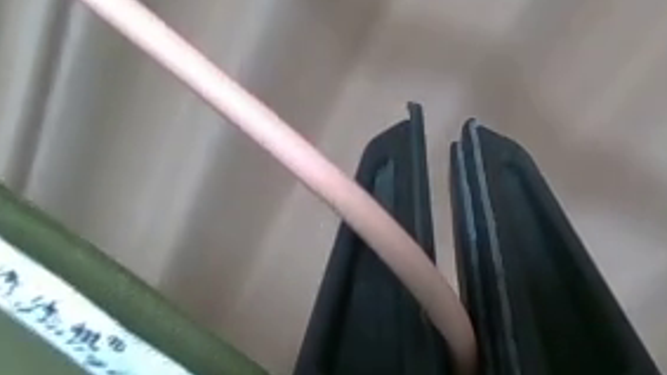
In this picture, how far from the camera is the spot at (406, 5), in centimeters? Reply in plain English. Along the camera's viewing axis, the spot at (406, 5) is 57.3 cm out.
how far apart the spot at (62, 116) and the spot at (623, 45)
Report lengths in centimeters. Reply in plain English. The estimated distance from the spot at (623, 45) to the spot at (62, 116) is 52.5 cm.
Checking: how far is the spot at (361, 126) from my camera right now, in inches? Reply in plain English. The spot at (361, 126) appears at a camera distance of 25.7 in.
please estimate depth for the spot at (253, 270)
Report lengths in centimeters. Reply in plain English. Looking through the camera, the spot at (253, 270) is about 79.9 cm away.
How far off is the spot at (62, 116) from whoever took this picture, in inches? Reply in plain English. The distance between the lens and the spot at (62, 116) is 30.1 in.
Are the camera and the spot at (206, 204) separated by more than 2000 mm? No.
